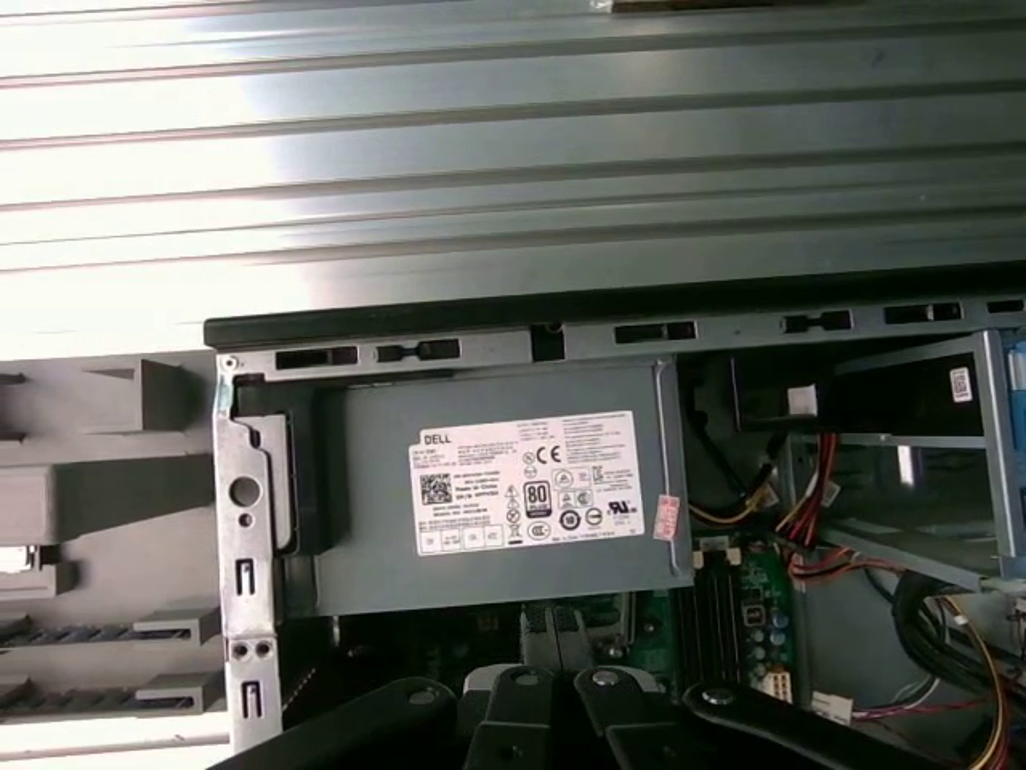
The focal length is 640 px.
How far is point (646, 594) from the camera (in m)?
0.35
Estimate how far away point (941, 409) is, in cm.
24.5
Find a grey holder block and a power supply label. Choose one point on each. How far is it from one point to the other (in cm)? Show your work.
Grey holder block: pixel (55, 504), depth: about 22.8 cm
Power supply label: pixel (533, 482), depth: about 21.6 cm
Gap across the image: about 17.4 cm
Depth gap = 22.8 - 21.6 = 1.2 cm
Straight-line distance = sqrt(gap across the image^2 + depth gap^2) = sqrt(17.4^2 + 1.2^2) = 17.4 cm
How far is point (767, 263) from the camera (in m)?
0.38
